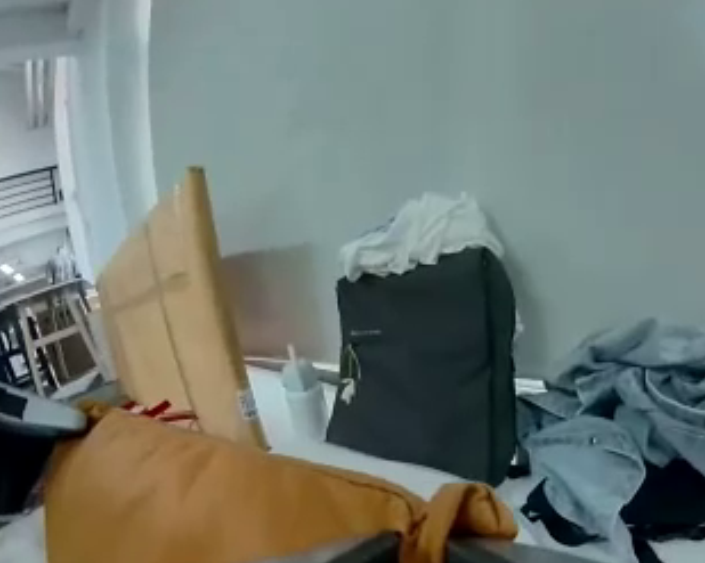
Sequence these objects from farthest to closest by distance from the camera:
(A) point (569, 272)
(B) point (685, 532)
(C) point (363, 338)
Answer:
(C) point (363, 338) > (A) point (569, 272) > (B) point (685, 532)

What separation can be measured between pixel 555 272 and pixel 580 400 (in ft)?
0.66

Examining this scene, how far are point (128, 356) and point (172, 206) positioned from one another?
51.16 inches

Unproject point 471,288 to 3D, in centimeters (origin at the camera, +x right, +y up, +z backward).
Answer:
(16.7, -0.6, -47.4)

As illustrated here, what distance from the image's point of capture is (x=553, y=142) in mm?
450

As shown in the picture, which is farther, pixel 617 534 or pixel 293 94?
pixel 293 94

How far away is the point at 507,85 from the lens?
0.48m

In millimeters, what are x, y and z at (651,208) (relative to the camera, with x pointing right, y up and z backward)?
(391, 123, -370)

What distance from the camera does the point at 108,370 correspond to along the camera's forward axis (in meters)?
2.21

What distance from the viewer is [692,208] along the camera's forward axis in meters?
0.33

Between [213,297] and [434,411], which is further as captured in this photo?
[213,297]

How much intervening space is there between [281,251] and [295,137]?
0.908 feet

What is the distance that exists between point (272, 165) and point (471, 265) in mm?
599

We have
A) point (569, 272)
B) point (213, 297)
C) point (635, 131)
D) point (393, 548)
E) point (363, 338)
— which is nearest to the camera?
point (393, 548)

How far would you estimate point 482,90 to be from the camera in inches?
19.91

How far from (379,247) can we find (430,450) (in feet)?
1.05

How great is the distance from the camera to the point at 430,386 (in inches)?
18.70

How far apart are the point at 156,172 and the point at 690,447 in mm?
1744

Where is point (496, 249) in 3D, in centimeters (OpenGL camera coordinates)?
(22.0, 5.6, -51.6)

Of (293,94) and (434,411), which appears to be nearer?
(434,411)

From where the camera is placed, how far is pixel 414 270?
21.21 inches

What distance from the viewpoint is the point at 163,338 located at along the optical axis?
1.06 meters

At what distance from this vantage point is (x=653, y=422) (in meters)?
0.28
